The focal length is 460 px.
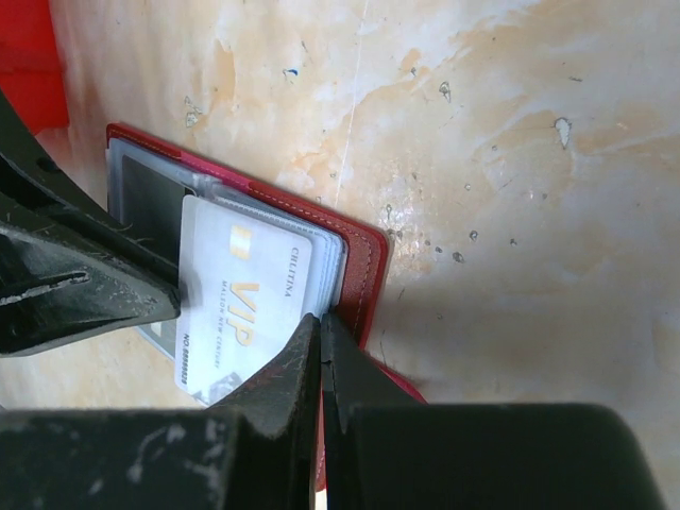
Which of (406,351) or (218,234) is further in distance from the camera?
(218,234)

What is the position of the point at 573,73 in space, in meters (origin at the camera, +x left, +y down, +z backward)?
(-0.049, -0.038, -0.097)

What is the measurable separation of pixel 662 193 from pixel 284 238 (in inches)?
3.95

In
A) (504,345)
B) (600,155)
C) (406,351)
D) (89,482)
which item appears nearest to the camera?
(89,482)

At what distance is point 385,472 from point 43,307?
0.622 ft

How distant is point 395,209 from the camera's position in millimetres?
132

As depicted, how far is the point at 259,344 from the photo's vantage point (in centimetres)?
16.3

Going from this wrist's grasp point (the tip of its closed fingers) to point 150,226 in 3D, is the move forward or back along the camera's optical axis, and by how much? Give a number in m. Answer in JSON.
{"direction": "forward", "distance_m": 0.051}

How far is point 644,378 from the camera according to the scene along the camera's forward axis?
10.0cm

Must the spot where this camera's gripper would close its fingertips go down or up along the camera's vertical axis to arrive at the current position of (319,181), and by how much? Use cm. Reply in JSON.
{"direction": "up", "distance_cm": 4.5}

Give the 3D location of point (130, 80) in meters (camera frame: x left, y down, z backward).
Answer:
(0.095, -0.079, -0.206)

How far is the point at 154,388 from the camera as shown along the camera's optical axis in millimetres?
255

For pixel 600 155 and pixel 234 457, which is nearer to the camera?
pixel 234 457

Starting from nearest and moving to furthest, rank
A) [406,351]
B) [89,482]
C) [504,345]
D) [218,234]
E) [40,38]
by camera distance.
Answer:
1. [89,482]
2. [504,345]
3. [406,351]
4. [218,234]
5. [40,38]

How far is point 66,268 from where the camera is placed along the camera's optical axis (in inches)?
6.61

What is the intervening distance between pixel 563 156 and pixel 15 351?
0.664 feet

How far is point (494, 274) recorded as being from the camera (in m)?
0.117

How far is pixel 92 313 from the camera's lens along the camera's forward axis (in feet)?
0.577

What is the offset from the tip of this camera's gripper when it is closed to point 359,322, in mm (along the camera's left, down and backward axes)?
(-11, 0, 3)

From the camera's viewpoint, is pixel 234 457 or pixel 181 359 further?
pixel 181 359

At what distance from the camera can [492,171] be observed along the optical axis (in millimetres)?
112

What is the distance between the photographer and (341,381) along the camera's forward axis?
88mm

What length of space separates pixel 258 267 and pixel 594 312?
100mm

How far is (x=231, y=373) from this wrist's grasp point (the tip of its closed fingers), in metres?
0.049

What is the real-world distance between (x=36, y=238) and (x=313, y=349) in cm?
11.0

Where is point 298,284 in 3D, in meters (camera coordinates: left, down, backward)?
(0.014, 0.009, -0.149)

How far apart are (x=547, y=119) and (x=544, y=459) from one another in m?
0.089
